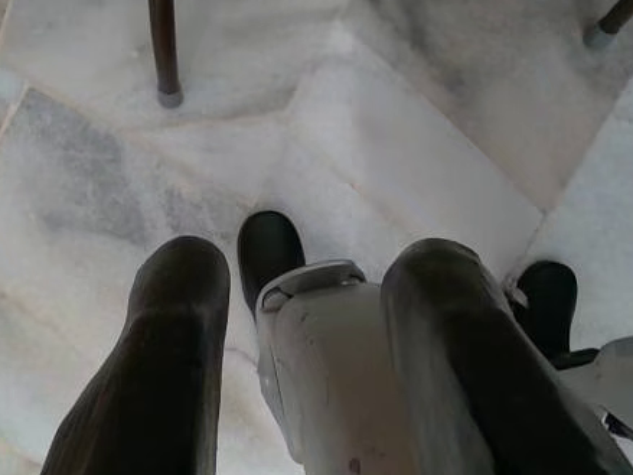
The spot at (215,19) lies at roughly 0.62 m from the camera.
Relative to the camera, the spot at (0,357) sits at a depth of 0.62 m.
The depth of the spot at (404,191) is 0.67 m.
